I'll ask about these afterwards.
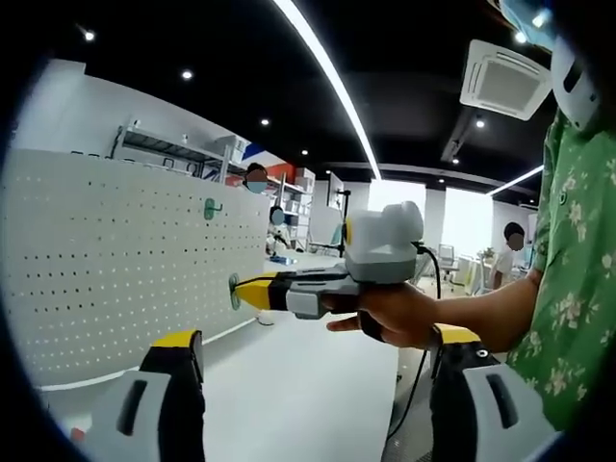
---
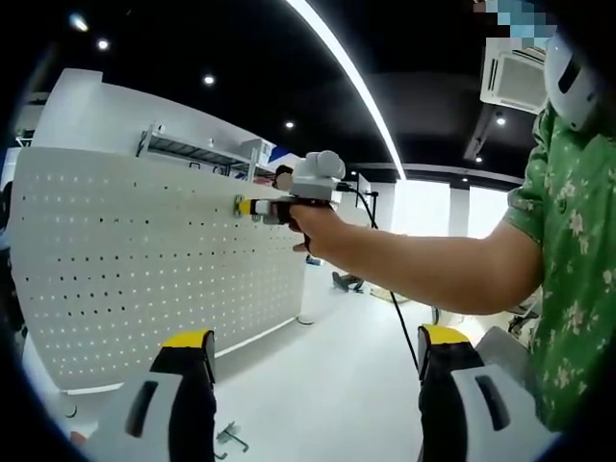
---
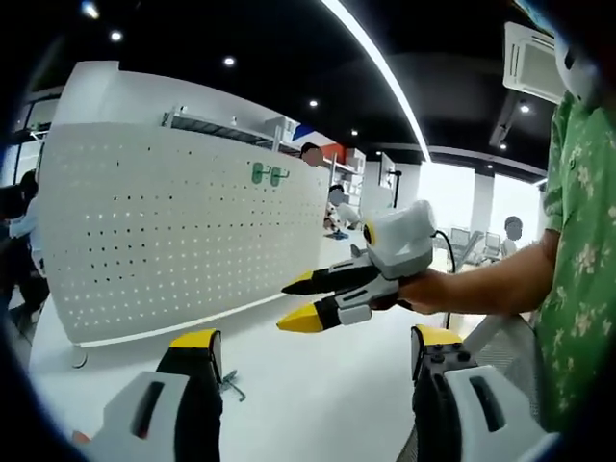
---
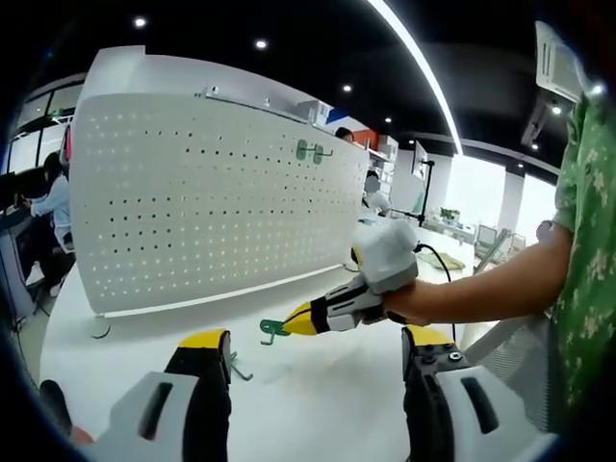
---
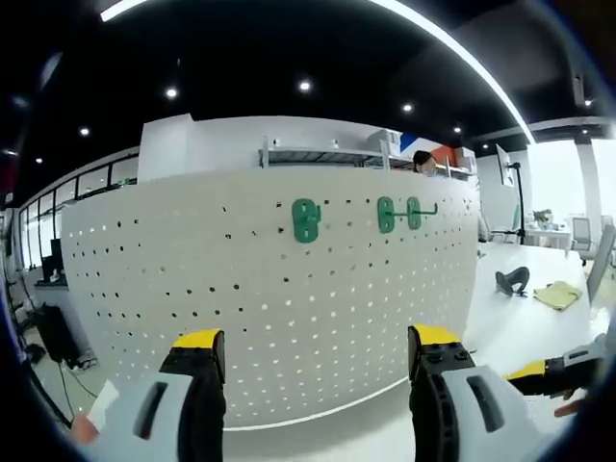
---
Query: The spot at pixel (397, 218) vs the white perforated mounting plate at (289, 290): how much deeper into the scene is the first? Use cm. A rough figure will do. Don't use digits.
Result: Four centimetres.
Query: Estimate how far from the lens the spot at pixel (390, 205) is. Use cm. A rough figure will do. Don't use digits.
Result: Twenty-four centimetres.
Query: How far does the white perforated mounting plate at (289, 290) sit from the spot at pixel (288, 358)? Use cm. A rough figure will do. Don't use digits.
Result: Nine centimetres.
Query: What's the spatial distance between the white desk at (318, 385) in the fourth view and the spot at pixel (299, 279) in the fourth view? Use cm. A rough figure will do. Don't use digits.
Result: Thirty-one centimetres.
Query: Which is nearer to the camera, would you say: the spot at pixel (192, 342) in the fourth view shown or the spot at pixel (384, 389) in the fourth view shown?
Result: The spot at pixel (192, 342) in the fourth view shown.
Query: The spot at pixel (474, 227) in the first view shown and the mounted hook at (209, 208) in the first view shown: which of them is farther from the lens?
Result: The spot at pixel (474, 227) in the first view shown.
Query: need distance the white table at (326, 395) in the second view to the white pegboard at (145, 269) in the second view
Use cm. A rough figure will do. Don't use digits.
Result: Thirty-seven centimetres.
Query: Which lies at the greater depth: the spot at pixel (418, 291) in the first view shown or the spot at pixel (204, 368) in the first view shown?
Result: The spot at pixel (204, 368) in the first view shown.
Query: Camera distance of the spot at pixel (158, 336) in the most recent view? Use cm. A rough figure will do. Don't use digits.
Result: Sixteen centimetres.
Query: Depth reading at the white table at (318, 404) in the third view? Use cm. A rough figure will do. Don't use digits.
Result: Twenty-two centimetres.
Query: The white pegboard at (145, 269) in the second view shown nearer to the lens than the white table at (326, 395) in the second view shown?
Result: Yes.
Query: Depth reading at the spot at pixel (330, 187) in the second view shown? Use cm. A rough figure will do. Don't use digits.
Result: Thirty-one centimetres.
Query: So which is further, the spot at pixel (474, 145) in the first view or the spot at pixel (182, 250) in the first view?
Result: The spot at pixel (474, 145) in the first view.
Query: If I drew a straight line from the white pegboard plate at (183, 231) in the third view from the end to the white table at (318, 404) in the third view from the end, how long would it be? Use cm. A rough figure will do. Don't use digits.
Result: Thirty-five centimetres.
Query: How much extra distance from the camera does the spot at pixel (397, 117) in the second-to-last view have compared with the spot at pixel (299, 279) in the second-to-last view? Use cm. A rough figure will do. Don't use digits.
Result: Three hundred twenty-six centimetres.
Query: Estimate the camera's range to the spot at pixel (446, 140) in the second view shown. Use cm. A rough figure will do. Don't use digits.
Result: Three hundred one centimetres.
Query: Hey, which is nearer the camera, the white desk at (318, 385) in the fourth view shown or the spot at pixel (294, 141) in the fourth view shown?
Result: The white desk at (318, 385) in the fourth view shown.
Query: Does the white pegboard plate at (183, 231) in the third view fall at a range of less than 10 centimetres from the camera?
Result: No.
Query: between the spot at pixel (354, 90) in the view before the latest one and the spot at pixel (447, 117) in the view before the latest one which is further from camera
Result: The spot at pixel (354, 90) in the view before the latest one.
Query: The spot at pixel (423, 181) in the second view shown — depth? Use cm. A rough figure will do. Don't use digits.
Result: Four hundred ninety centimetres.
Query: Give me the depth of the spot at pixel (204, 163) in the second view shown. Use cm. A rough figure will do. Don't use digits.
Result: Two hundred fifty-six centimetres.
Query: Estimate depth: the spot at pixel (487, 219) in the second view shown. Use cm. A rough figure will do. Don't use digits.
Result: Four hundred four centimetres.
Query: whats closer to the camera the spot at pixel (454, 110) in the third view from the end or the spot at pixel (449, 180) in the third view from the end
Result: The spot at pixel (454, 110) in the third view from the end.
